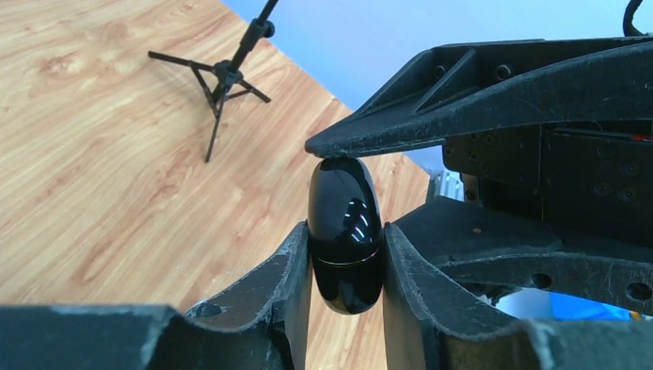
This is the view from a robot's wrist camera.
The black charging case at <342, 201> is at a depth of 129 mm.
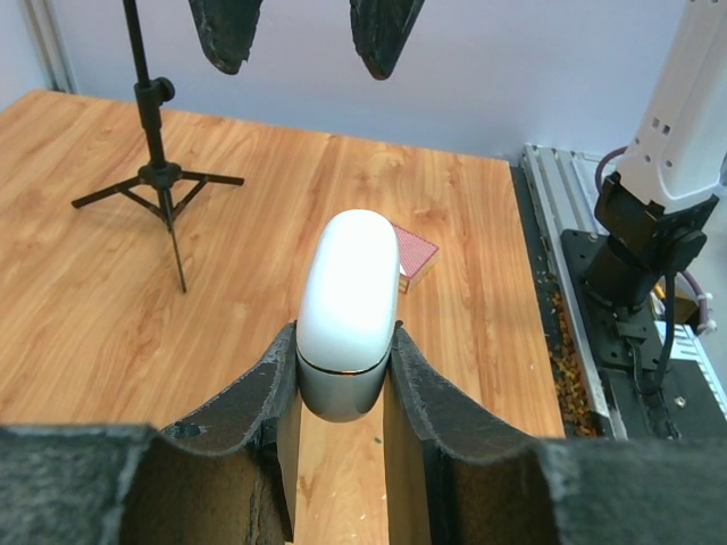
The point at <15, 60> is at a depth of 668 mm.
